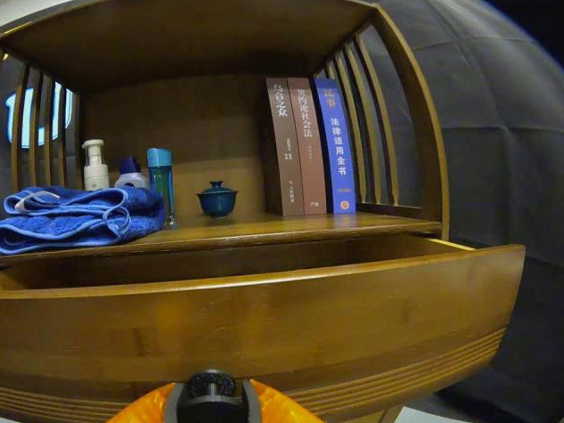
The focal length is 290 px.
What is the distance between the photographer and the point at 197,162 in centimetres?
55.9

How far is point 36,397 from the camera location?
8.8cm

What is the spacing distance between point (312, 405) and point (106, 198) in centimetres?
28.3

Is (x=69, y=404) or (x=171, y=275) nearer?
(x=69, y=404)

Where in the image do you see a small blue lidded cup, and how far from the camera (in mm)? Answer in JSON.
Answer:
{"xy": [218, 198], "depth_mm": 466}

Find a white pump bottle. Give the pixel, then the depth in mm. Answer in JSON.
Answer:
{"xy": [95, 166], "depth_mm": 406}

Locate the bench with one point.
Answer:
(264, 228)

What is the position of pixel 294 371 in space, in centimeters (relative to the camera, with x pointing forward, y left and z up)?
(12.8, -1.0, -9.2)

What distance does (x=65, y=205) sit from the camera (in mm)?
245

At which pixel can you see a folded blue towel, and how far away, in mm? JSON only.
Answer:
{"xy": [75, 218], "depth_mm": 231}

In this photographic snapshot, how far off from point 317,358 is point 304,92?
1.441 feet

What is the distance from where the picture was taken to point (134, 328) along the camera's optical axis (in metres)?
0.108

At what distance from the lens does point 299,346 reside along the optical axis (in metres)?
0.129

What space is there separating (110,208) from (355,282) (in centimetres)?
23.6

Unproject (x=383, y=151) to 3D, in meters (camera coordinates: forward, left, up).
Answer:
(0.406, -0.151, 0.104)

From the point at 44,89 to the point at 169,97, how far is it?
26.1cm

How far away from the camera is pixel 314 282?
13.1 centimetres

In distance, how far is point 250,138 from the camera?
58.1 centimetres

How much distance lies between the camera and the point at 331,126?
0.449 m

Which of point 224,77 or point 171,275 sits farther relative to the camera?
point 224,77

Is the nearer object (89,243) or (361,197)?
(89,243)

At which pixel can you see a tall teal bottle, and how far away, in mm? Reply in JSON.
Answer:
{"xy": [161, 175], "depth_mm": 424}
